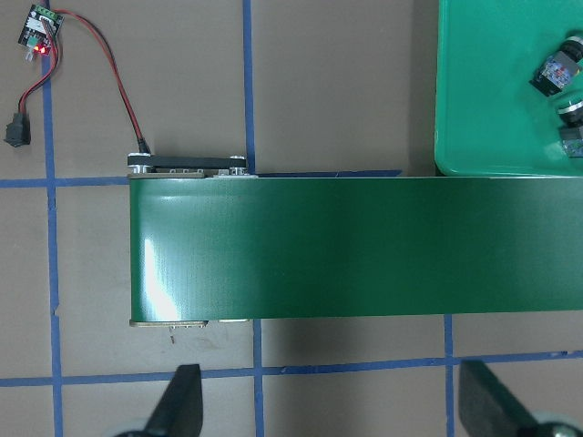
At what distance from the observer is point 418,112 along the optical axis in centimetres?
53.0

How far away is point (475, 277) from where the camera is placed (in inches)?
18.02

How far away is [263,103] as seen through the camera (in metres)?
0.52

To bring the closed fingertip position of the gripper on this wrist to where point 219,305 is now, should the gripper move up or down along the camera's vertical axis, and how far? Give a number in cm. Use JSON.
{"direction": "down", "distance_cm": 3.2}

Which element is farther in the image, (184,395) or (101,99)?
(101,99)

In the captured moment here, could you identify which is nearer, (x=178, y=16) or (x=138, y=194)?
(x=138, y=194)

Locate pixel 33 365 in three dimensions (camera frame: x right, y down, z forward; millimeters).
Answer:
(-315, 176, 508)

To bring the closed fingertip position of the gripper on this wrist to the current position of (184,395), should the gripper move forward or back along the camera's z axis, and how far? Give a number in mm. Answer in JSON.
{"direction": "back", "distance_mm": 35}

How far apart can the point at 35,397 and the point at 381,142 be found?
52.5 centimetres

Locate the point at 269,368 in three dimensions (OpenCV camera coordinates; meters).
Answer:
(-0.031, 0.183, 0.523)

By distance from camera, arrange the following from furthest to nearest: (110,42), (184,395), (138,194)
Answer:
(110,42), (138,194), (184,395)

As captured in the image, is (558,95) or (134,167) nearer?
(134,167)

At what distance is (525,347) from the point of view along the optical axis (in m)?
0.54

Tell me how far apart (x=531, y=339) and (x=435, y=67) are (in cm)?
36.6

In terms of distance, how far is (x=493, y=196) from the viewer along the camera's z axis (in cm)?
45.8

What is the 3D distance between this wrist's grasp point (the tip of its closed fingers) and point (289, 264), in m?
0.29

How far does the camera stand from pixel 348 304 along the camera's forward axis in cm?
45.0

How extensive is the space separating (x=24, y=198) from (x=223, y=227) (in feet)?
0.85

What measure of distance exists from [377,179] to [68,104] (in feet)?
1.24

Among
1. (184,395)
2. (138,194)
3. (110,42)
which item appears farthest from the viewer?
(110,42)

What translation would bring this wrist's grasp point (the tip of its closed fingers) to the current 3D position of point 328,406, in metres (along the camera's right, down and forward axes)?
(0.030, 0.175, 0.367)

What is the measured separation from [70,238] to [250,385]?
0.28m

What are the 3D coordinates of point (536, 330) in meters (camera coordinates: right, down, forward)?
(0.310, 0.142, 0.540)

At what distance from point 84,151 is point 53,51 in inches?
4.86

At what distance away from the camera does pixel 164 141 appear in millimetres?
513

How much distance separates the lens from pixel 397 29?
20.72 inches

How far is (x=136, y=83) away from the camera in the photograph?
0.51 meters
